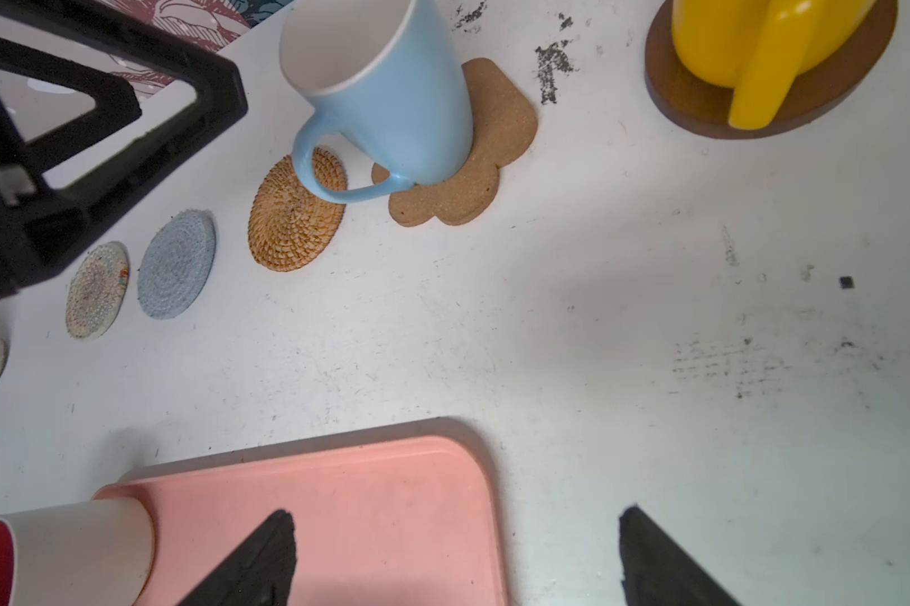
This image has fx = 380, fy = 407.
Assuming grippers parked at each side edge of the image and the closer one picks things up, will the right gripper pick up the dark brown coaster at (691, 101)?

Yes

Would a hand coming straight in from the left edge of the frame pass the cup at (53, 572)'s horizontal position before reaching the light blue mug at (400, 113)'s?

Yes

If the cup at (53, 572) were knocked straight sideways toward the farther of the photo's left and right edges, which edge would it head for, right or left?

Right

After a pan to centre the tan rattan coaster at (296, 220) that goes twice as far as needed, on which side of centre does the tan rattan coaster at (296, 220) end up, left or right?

Right

